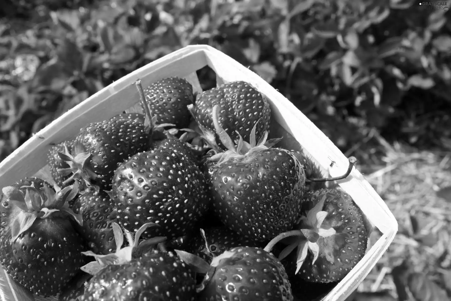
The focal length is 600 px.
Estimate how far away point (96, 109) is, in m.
0.271
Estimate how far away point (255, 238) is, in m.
0.227
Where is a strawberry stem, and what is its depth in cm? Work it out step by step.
Location: (144, 101)
Opposite edges: (137, 80), (151, 130)
Size in pixels = √((151 - 137)² + (130 - 80)²) = 52 px
Actual size ≈ 2.2 cm
Depth = focal length × actual size / size in pixels = 600 × 2.2 / 52 = 25.4 cm
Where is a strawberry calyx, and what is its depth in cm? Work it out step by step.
Location: (122, 251)
Opposite edges: (81, 269), (158, 225)
Size in pixels = √((158 - 81)² + (269 - 225)²) = 89 px
Actual size ≈ 3.0 cm
Depth = focal length × actual size / size in pixels = 600 × 3.0 / 89 = 20.2 cm
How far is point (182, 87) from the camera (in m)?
0.274
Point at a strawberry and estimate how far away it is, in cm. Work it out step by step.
Location: (255, 187)
Opposite edges: (216, 105), (279, 233)
Size in pixels = √((279 - 216)² + (233 - 105)²) = 143 px
Actual size ≈ 5.2 cm
Depth = focal length × actual size / size in pixels = 600 × 5.2 / 143 = 21.8 cm
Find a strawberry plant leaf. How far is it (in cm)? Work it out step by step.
Location: (194, 261)
Opposite edges: (174, 250), (208, 270)
Size in pixels = √((208 - 174)² + (270 - 250)²) = 39 px
Actual size ≈ 1.4 cm
Depth = focal length × actual size / size in pixels = 600 × 1.4 / 39 = 21.5 cm
